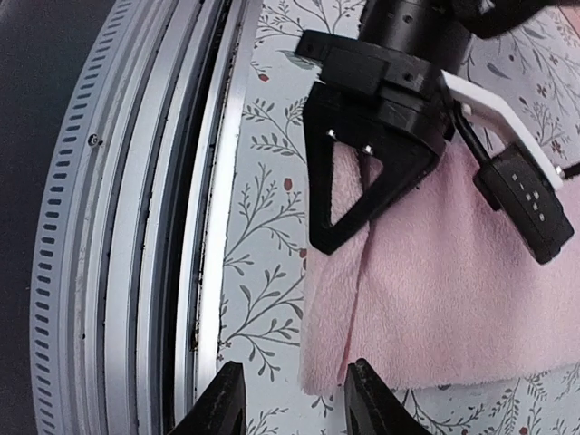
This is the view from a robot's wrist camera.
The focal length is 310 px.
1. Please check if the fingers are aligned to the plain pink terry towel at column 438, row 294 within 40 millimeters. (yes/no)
No
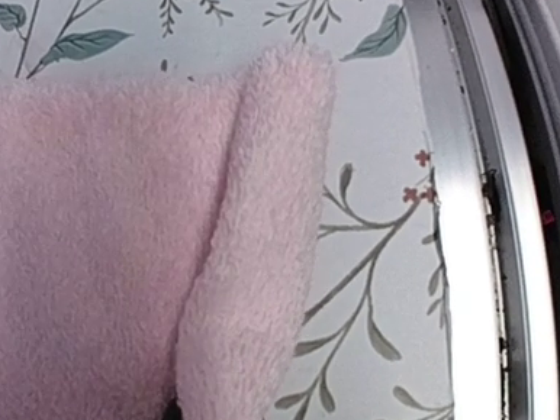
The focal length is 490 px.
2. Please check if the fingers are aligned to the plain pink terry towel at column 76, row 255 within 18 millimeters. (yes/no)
No
